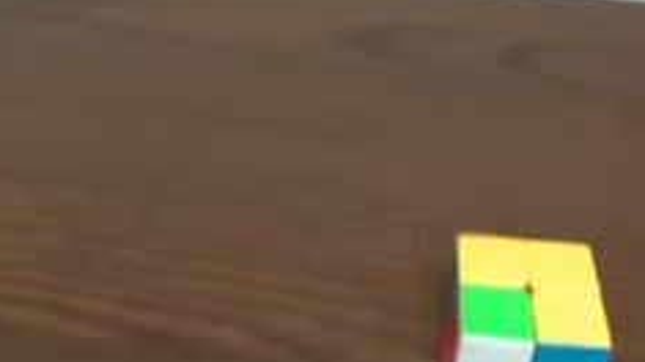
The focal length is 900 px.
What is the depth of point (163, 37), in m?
0.522
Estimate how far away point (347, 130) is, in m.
0.463
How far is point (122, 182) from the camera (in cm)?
40.9
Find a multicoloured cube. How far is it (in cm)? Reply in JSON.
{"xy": [528, 344], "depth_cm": 28.7}
